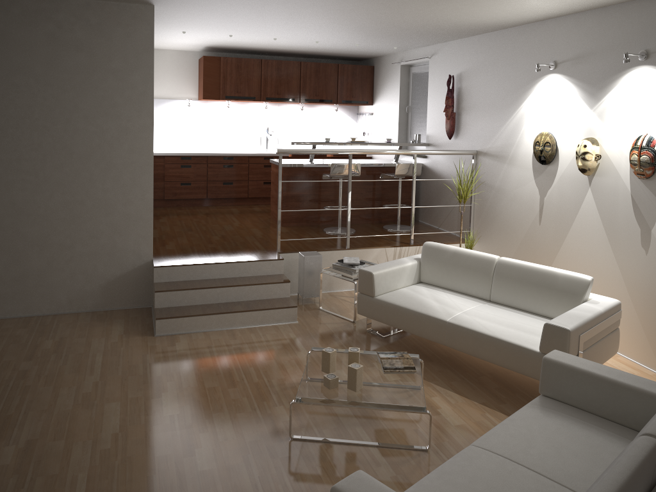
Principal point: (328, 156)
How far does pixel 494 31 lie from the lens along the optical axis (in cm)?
606

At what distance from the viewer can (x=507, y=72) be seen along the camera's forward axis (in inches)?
230

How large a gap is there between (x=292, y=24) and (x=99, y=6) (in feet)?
6.26

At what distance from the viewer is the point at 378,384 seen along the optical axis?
335 centimetres

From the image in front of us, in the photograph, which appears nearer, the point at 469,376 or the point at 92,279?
the point at 469,376

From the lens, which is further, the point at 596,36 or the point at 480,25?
the point at 480,25

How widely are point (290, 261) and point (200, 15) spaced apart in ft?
8.62

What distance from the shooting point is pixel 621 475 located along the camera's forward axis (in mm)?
1751

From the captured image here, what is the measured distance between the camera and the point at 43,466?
9.45 ft

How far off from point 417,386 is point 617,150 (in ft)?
8.44

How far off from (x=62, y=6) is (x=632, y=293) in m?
5.26

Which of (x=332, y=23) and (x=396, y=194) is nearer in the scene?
(x=332, y=23)

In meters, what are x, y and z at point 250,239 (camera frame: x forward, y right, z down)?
(6.24, -0.87, 0.92)

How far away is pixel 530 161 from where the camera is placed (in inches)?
217

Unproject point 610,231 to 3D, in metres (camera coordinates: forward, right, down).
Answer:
(4.58, 2.30, 0.61)

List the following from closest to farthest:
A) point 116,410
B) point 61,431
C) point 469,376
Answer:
point 61,431
point 116,410
point 469,376

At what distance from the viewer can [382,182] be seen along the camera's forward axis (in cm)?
740

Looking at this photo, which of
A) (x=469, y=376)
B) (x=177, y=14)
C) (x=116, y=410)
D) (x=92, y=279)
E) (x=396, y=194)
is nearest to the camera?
(x=116, y=410)

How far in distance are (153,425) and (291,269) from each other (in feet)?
8.39

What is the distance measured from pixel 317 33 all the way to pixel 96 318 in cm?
381

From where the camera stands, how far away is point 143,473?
112 inches

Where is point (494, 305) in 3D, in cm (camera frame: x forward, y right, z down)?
(439, 131, 117)

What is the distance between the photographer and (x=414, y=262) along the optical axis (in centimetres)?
496
